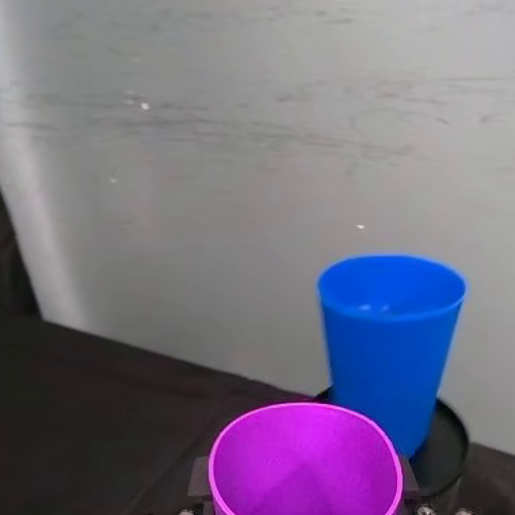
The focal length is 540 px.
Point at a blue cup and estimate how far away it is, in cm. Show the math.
Position in the image: (393, 367)
Edge pixels: (325, 332), (443, 364)
Apparent size = sqrt((443 - 325)**2 + (364 - 332)**2) = 122 px
Real size ~ 5.0 cm
Distance = focal length * real size / apparent size = 540 * 5.0 / 122 = 22.1 cm
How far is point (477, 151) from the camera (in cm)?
57.2
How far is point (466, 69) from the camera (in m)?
0.54
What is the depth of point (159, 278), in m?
0.89
